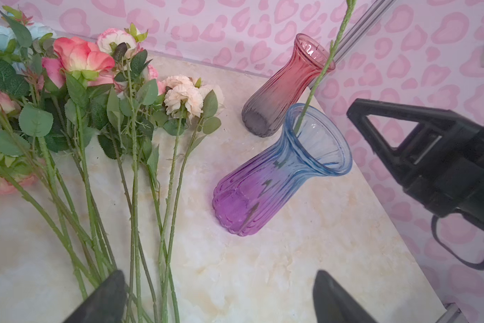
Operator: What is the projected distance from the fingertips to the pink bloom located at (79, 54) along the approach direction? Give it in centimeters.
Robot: approximately 33.2 cm
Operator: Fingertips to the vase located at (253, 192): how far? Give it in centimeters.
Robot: approximately 25.9 cm
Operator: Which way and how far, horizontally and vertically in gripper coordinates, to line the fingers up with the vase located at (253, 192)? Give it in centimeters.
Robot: 5.6 cm right, 12.1 cm down
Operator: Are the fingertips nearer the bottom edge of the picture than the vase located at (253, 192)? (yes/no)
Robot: yes
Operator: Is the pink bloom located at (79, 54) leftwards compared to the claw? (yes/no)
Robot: yes
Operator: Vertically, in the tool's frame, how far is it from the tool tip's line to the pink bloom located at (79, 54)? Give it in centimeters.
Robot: 4.6 cm up
